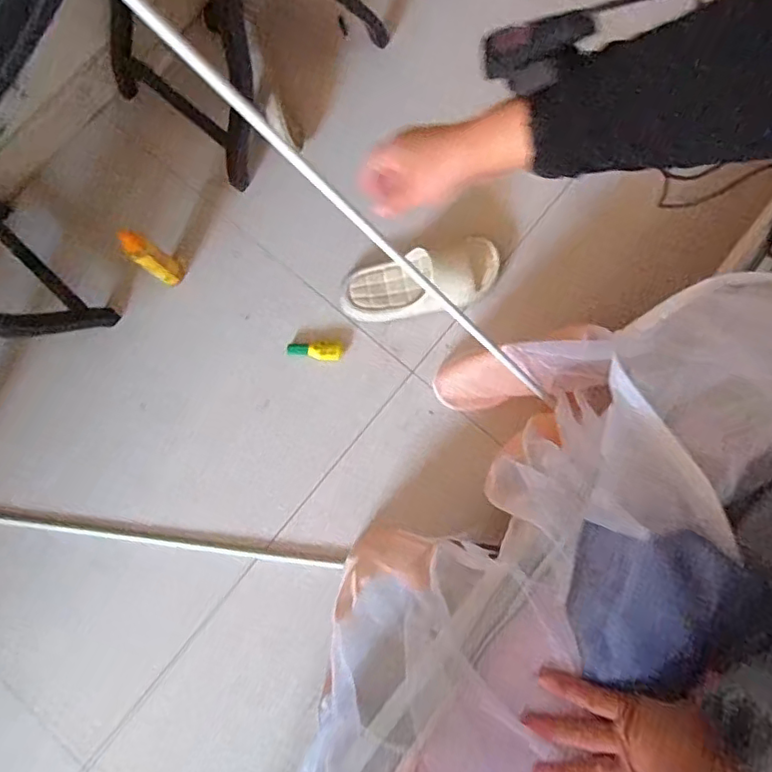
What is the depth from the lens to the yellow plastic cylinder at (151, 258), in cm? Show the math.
Edges: (117, 234), (182, 280)
Actual size across the view ~ 13.3 cm
Apparent size = sqrt((182 - 117)**2 + (280 - 234)**2) = 80 px
Focal length ~ 580 px
Distance from the camera = focal length * actual size / apparent size = 580 * 13.3 / 80 = 96.4 cm
